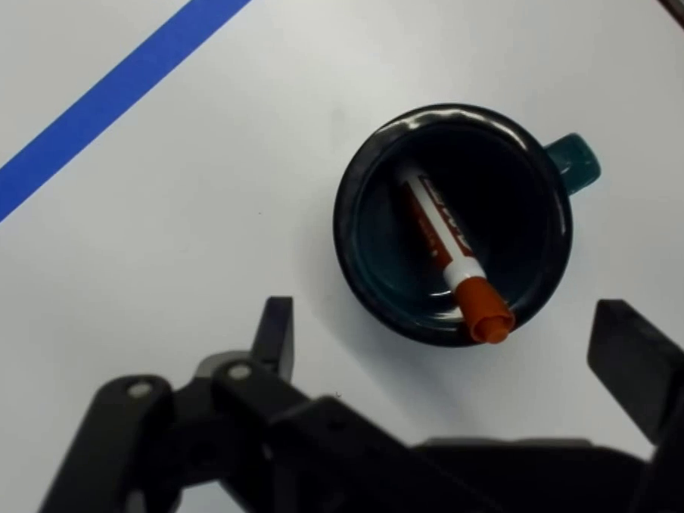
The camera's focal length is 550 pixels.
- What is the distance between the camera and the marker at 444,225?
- About 26.0 cm.
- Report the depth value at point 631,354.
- About 13.8 cm.
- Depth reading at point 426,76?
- About 32.5 cm.
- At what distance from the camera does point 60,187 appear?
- About 32.5 cm.
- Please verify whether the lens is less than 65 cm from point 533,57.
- Yep.
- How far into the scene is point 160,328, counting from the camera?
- About 32.6 cm.
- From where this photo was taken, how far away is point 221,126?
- About 32.5 cm.
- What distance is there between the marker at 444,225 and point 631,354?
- About 13.0 cm.
